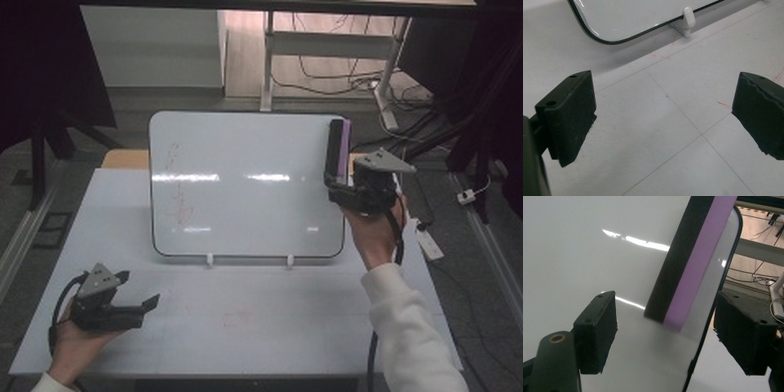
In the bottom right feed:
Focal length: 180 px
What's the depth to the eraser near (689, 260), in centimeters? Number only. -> 14.4
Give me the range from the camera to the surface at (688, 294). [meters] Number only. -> 0.145
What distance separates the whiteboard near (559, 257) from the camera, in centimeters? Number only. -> 19.6
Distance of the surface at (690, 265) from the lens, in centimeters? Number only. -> 14.4
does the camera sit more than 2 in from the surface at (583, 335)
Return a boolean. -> true
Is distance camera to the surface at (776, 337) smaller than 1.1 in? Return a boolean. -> false
